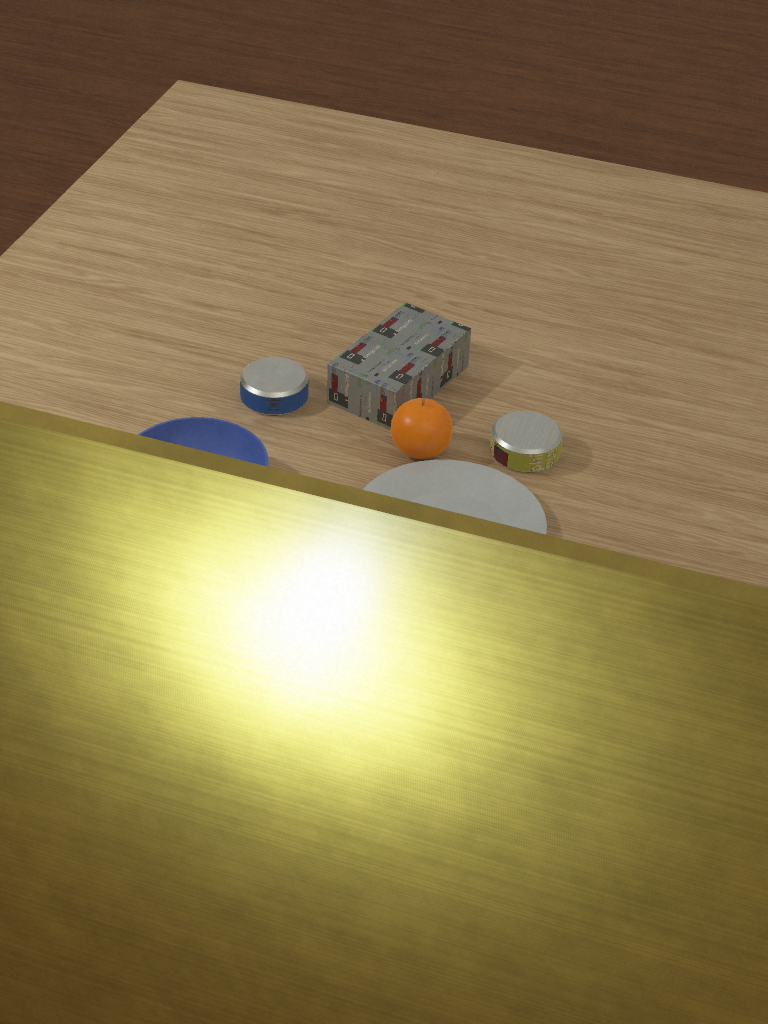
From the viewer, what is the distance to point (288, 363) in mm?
2134

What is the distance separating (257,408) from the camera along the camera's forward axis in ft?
6.892

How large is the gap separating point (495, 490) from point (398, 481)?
11.4 centimetres

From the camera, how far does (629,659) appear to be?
130.9cm

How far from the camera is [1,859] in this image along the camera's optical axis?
1.762 metres

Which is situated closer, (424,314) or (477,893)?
(477,893)

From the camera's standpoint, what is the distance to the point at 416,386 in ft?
6.876

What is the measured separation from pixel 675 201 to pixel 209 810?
1356 millimetres

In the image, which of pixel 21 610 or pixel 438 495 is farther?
pixel 438 495

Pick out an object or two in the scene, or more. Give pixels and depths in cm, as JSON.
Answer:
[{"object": "can", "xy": [526, 441], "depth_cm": 202.8}]

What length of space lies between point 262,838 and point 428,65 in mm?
3189

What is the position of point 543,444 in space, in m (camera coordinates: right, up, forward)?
(0.189, 0.080, 2.025)

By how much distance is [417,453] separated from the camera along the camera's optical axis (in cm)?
202.2

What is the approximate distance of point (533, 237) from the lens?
2462 mm

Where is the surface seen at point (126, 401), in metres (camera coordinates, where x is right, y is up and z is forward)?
(-0.319, 0.137, 2.119)

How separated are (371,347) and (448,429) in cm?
17.4

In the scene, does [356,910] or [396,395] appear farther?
[396,395]

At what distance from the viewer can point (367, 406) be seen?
6.869 ft
